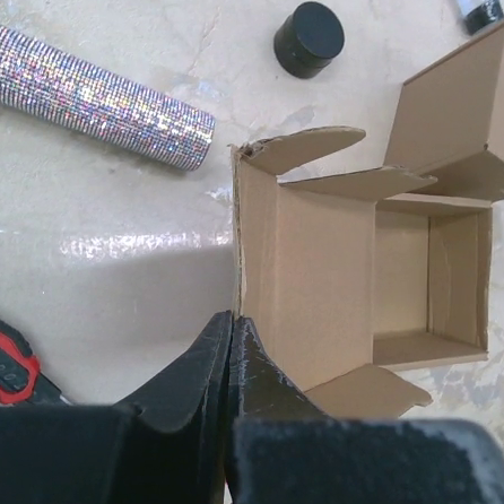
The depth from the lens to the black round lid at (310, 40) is 31.7 cm.
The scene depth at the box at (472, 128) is 29.3 cm.
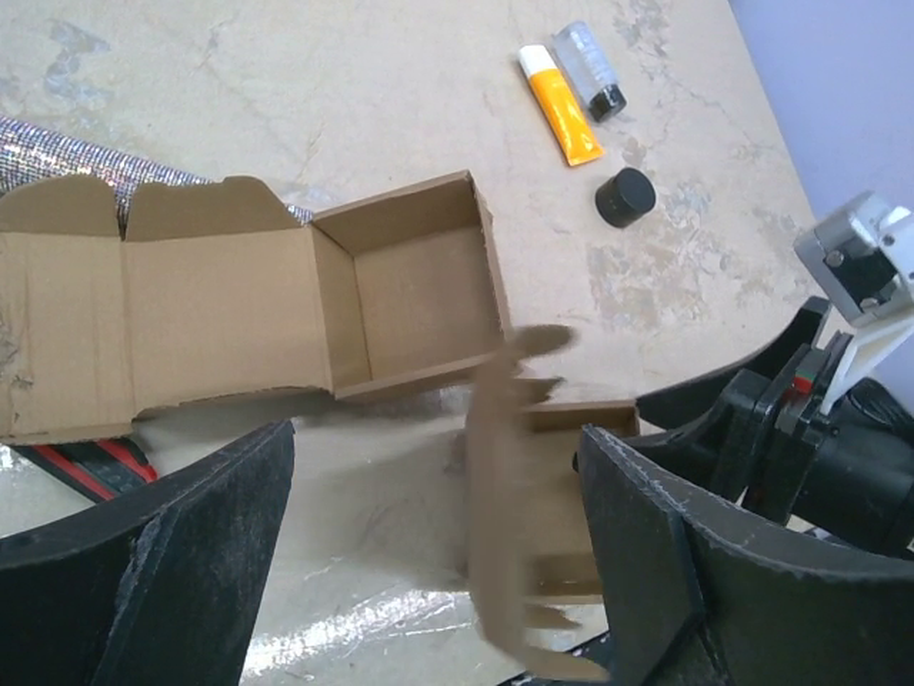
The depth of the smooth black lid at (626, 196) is 48.9 cm.
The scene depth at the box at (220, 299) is 31.0 cm.
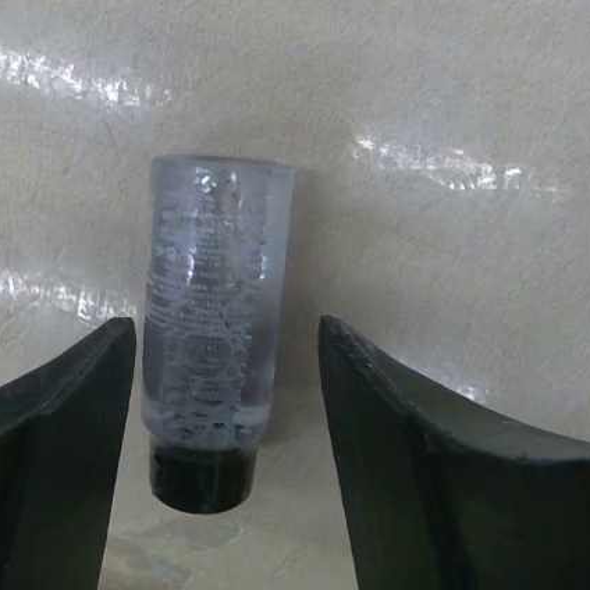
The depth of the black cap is 13.7 cm.
